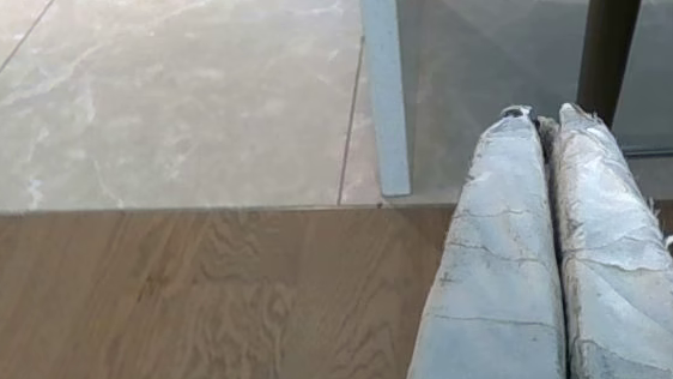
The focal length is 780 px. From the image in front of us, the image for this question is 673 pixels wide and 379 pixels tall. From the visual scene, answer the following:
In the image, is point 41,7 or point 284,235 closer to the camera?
point 284,235

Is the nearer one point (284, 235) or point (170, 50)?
point (284, 235)

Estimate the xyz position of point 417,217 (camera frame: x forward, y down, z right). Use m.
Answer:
(1.046, 0.038, 0.111)

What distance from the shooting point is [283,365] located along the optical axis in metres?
0.902

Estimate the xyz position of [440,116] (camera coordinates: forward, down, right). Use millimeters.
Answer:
(1194, -111, 161)

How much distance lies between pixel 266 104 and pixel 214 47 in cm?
20.0

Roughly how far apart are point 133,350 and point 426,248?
36.6 centimetres

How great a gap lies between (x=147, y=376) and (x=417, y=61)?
633 millimetres

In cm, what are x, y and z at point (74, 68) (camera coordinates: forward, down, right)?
(137.6, -19.9, -42.2)

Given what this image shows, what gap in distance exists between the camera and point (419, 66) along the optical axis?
129.2cm

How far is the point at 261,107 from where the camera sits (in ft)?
4.127

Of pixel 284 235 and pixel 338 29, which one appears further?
pixel 338 29

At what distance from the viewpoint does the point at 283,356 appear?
910 mm

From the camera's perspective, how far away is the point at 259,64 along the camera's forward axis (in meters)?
1.343

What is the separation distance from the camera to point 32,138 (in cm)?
124.0

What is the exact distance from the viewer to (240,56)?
136.6 cm

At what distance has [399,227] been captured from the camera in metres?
1.035

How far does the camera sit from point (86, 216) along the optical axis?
1.106 meters

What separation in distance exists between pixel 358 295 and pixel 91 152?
483mm

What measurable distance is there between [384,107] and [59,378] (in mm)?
481

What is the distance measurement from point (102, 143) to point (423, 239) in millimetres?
513
